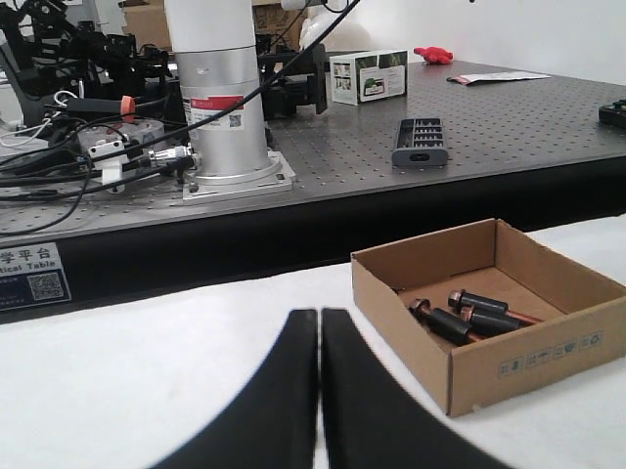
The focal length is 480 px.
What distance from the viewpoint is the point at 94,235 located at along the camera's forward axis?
1.618ft

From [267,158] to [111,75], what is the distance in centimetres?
57.7

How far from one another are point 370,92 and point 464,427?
81.0 centimetres

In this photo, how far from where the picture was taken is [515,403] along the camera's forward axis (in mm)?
312

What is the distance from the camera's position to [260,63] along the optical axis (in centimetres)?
90.0

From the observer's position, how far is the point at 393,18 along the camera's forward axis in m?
2.07

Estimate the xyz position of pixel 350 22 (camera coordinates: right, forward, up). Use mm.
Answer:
(159, 2084, 821)

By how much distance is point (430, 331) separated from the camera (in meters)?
0.38

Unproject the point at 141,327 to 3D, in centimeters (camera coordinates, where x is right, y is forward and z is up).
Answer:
(-14.9, 41.9, -9.9)

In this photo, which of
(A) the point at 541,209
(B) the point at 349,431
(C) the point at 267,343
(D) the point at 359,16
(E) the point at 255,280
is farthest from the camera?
(D) the point at 359,16

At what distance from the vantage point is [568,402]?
1.015 feet

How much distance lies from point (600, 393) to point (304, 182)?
0.36m

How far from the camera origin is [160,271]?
51.8 cm

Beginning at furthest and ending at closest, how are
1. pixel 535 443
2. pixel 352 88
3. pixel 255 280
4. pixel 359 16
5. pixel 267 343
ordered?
pixel 359 16 → pixel 352 88 → pixel 255 280 → pixel 267 343 → pixel 535 443

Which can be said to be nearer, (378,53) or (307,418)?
(307,418)

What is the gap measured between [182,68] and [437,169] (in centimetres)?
31.7

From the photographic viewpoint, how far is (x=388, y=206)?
1.780 ft

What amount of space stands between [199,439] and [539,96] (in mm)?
1016

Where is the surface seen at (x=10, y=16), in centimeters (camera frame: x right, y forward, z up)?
(-53.4, 85.7, 34.9)

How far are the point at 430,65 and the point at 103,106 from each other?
1.13 meters

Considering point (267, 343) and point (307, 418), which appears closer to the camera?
point (307, 418)

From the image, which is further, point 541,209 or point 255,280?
point 541,209

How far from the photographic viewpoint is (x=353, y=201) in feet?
1.75
